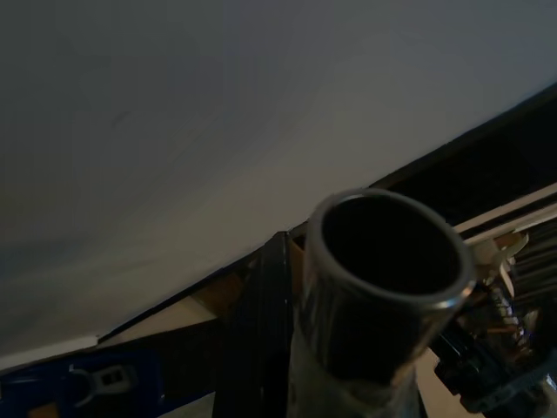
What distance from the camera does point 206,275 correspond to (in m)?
0.496

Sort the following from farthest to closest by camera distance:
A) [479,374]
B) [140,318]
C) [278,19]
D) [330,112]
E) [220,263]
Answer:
[140,318], [220,263], [479,374], [330,112], [278,19]

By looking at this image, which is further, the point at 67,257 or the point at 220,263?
the point at 220,263

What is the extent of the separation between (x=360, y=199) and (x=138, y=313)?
0.627 meters

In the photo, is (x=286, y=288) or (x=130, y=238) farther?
(x=130, y=238)

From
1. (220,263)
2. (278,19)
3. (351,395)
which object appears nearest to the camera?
(351,395)

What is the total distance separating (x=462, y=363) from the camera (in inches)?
11.73

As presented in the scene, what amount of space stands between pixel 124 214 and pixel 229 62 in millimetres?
138

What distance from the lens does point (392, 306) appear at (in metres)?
0.051

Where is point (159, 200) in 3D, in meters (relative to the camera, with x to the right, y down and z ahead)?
(-0.079, -0.006, 0.230)

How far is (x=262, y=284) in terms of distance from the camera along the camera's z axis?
3.03 inches

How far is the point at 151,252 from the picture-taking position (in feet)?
1.053

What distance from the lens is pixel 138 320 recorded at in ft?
2.090

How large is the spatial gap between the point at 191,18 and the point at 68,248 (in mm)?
203

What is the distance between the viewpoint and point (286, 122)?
0.202 meters

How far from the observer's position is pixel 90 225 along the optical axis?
22.9 centimetres

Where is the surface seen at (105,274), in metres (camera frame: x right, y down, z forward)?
(-0.166, 0.063, 0.333)

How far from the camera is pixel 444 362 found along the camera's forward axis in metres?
0.307

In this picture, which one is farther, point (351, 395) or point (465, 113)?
point (465, 113)

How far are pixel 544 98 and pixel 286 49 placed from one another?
0.276m

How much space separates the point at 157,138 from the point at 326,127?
109 mm

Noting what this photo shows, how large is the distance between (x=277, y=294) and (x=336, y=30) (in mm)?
124

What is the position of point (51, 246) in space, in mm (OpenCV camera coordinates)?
(-156, 26, 237)
